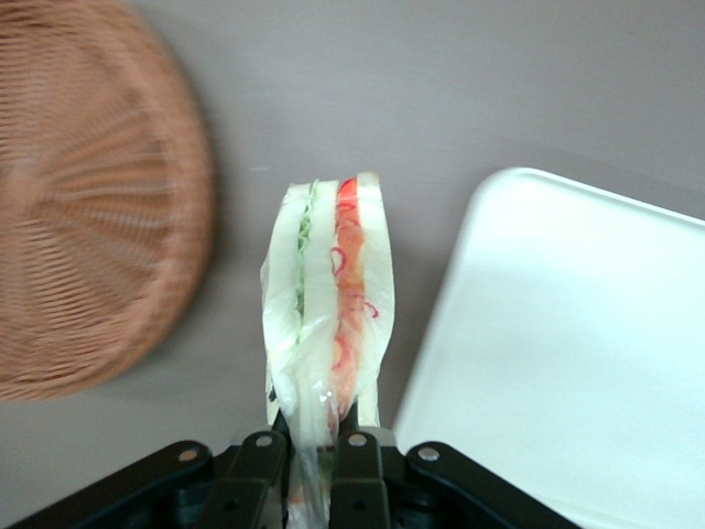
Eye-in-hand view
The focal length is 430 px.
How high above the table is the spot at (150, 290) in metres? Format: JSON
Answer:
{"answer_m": 0.024}
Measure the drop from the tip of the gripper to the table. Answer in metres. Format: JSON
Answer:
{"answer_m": 0.165}
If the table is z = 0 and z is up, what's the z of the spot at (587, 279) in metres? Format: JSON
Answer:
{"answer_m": 0.000}
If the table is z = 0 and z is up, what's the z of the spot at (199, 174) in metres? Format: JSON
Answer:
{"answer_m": 0.048}
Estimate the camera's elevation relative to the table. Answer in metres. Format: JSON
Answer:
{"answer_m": 0.313}
